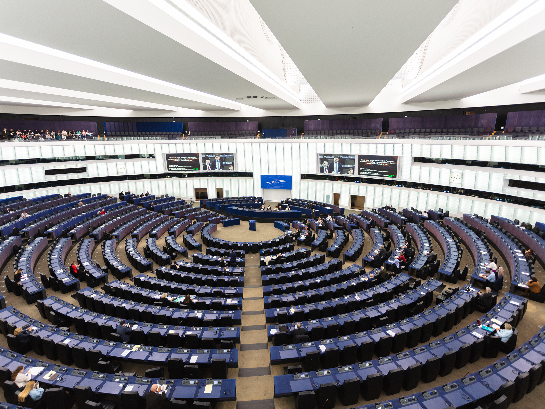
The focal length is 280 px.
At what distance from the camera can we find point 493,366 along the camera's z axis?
23.2ft

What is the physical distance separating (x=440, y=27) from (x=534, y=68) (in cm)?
563

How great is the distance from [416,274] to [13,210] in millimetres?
29762

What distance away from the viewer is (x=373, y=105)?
30145 millimetres

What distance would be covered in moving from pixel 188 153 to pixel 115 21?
992 inches

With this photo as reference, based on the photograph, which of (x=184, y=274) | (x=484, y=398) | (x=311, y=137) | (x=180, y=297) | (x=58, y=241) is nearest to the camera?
(x=484, y=398)

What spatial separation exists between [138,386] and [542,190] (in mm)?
25200

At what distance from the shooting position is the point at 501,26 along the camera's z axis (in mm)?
11810

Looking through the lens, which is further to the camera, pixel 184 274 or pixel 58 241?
pixel 58 241

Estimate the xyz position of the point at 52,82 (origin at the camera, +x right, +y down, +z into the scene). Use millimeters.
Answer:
(-12578, -6976, 15478)

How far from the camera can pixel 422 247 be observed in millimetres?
16180

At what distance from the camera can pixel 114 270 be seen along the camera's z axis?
48.5 feet

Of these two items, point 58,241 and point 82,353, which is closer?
point 82,353

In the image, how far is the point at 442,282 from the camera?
13.6 m

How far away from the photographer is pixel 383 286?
12136 millimetres

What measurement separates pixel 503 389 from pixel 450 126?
27.2m

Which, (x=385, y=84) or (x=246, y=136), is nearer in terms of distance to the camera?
(x=385, y=84)

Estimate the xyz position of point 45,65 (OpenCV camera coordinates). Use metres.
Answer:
(-10.65, -6.51, 12.71)

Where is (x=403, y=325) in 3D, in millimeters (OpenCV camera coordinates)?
(4329, 4010, 9263)

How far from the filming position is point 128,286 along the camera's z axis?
12183 millimetres

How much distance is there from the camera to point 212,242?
767 inches

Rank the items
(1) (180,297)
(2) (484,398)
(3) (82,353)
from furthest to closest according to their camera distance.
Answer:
(1) (180,297) → (3) (82,353) → (2) (484,398)

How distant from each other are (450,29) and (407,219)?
1330cm
